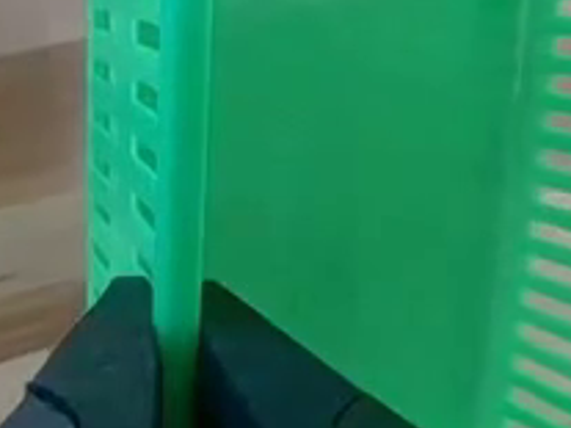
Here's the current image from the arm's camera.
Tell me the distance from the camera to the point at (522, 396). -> Around 210 mm.
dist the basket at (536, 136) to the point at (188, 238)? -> Around 132 mm.
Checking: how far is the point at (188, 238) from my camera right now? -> Around 90 mm.
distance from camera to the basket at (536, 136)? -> Around 205 mm.
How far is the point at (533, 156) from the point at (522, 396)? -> Around 52 mm.
